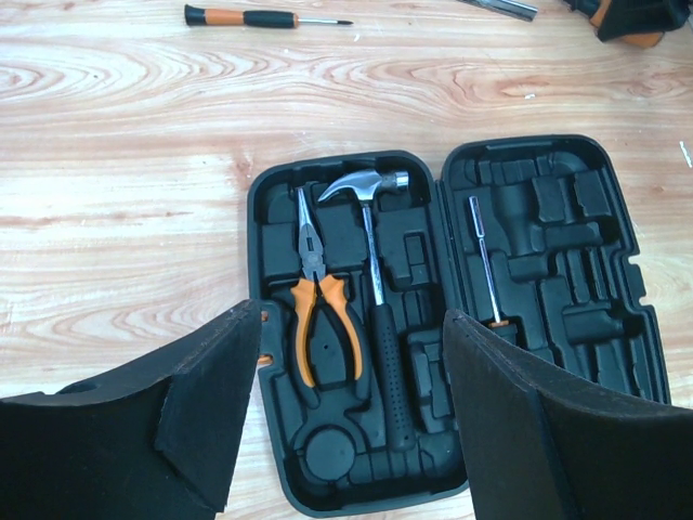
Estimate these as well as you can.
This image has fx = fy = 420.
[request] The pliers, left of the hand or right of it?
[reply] left
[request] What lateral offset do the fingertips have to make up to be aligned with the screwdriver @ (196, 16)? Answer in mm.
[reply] 138 mm to the left
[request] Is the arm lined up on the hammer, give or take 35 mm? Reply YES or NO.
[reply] NO
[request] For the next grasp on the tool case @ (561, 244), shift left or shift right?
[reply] right
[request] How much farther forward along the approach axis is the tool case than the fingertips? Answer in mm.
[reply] about 159 mm
